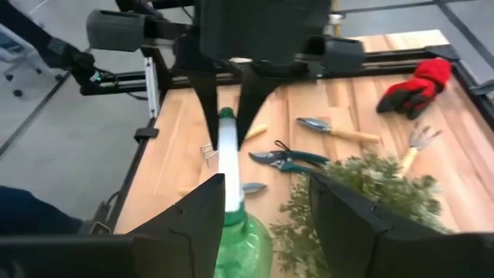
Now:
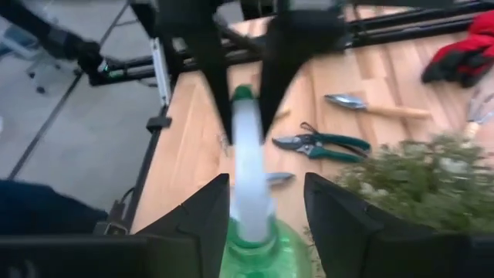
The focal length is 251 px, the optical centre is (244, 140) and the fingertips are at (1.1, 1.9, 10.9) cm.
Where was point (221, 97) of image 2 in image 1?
[210, 115]
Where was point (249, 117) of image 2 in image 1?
[231, 133]
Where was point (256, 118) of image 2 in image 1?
[235, 135]
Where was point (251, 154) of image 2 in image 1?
[231, 164]
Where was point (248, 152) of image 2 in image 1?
[228, 162]
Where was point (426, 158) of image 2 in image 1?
[361, 170]
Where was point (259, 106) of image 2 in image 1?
[236, 126]
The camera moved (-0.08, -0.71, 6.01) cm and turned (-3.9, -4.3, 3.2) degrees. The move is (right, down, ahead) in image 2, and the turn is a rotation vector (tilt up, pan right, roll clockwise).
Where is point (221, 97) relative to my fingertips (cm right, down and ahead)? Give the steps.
Match in image 1: (210, 115)
Lens distortion: small
Corrected for the turn = (210, 115) rotated by (3.9, 4.3, -3.2) degrees = (227, 99)
Disparity in x = 227 - 221 = 6 px, too small to triangulate
Estimated depth ~ 13.4 cm
Right of the camera = (x - centre x) * depth / focal length = (221 - 244) * 13.4 / 251 = -1.2 cm
Down from the camera = (y - centre y) * depth / focal length = (97 - 140) * 13.4 / 251 = -2.3 cm
From the fingertips = (right, down, depth) - fingertips = (-1.2, -2.3, 13.4) - (1.1, 1.9, 10.9) = (-2.3, -4.2, 2.5) cm
Between the fingers? no
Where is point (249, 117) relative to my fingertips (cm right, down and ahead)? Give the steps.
Match in image 1: (231, 133)
Lens distortion: small
Corrected for the turn = (231, 133) rotated by (3.9, 4.3, -3.2) degrees = (249, 116)
Disparity in y = 116 - 117 = -1 px, too small to triangulate
Estimated depth ~ 14.0 cm
Right of the camera = (x - centre x) * depth / focal length = (249 - 244) * 14.0 / 251 = 0.3 cm
Down from the camera = (y - centre y) * depth / focal length = (117 - 140) * 14.0 / 251 = -1.3 cm
From the fingertips = (right, down, depth) - fingertips = (0.3, -1.3, 14.0) - (1.1, 1.9, 10.9) = (-0.8, -3.2, 3.1) cm
Between the fingers? no
